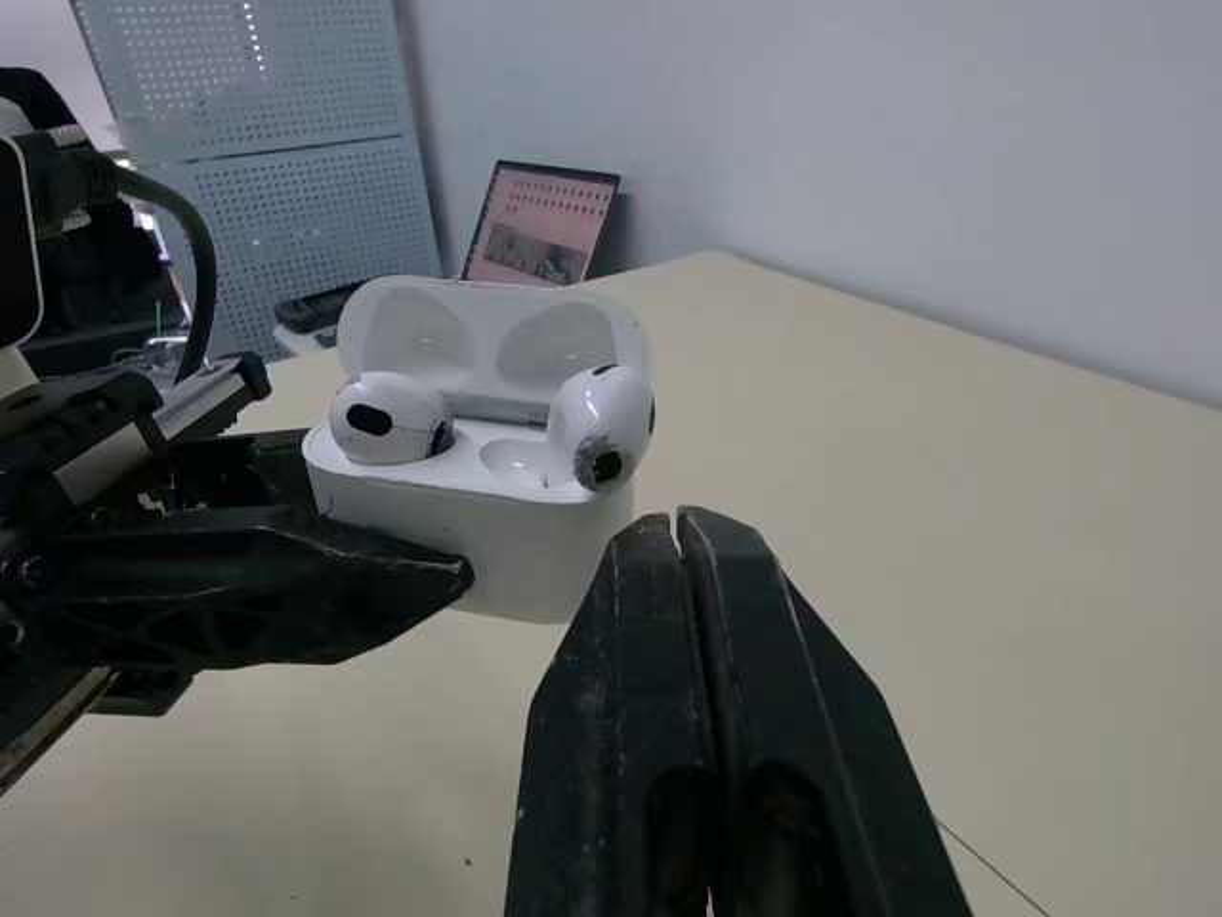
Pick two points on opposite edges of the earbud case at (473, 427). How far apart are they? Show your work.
Real span ≈ 4.6 cm
Endpoints: (459, 552), (491, 285)
Apparent span = √((491 − 459)² + (552 − 285)²) = 269 px
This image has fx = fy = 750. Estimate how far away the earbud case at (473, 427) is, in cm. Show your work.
Depth = focal length × real span ÷ apparent span = 750 × 4.6 ÷ 269 = 12.8 cm
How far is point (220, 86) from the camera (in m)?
1.019
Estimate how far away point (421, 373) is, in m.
0.133
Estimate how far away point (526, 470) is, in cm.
12.7
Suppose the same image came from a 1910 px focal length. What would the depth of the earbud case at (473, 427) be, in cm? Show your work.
Depth = focal length × real span ÷ apparent span = 1910 × 4.6 ÷ 269 = 32.7 cm
